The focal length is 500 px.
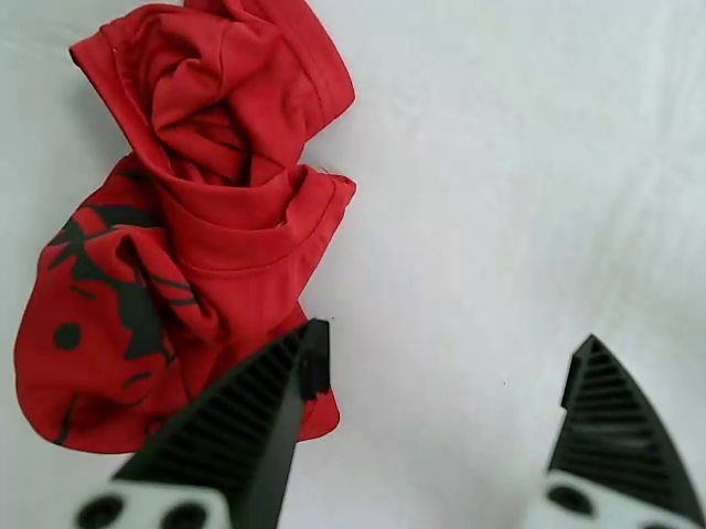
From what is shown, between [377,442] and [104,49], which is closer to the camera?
[104,49]

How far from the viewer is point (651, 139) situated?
0.649 feet

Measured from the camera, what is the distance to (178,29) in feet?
0.645

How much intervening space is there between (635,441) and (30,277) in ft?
0.909

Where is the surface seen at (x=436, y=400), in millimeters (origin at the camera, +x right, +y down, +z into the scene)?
(39, 64, 233)

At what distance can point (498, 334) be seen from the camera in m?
0.222

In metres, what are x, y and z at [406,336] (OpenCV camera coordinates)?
(0.024, 0.033, 0.229)

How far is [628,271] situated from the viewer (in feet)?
0.684

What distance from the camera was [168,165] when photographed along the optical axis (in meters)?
0.196

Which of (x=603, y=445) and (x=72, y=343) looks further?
(x=72, y=343)

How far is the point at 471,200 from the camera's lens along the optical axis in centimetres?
21.3

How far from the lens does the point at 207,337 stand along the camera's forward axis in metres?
0.180

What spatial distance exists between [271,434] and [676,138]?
0.194 m

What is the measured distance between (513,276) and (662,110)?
0.086 meters

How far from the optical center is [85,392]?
0.176 meters

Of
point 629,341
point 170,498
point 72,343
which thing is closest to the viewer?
point 170,498

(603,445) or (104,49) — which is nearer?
(603,445)

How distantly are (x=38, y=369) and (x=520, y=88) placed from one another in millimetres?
207

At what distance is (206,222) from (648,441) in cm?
14.4

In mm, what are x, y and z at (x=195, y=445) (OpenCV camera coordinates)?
(-28, 32, 87)

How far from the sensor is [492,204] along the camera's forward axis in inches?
8.35

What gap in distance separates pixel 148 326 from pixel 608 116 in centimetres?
19.2

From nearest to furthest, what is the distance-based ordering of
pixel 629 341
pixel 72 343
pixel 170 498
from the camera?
pixel 170 498 → pixel 72 343 → pixel 629 341
